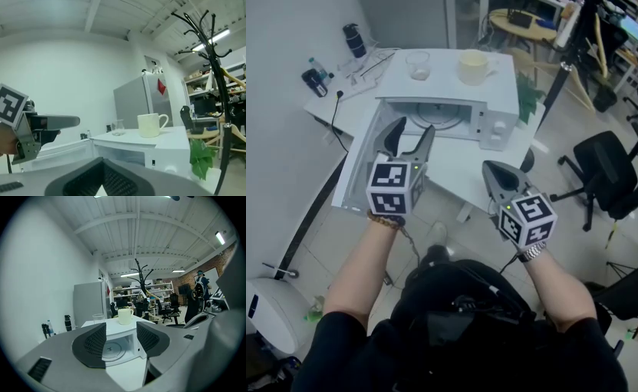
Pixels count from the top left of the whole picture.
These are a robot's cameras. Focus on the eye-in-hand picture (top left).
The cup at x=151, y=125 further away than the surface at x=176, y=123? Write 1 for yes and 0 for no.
0
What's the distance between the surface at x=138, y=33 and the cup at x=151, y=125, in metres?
2.236 metres.
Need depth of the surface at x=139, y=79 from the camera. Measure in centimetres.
96.6 centimetres.
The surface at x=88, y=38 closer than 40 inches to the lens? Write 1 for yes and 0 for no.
0
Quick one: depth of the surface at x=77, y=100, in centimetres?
107.1 centimetres.
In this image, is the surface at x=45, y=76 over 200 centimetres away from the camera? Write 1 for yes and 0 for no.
0
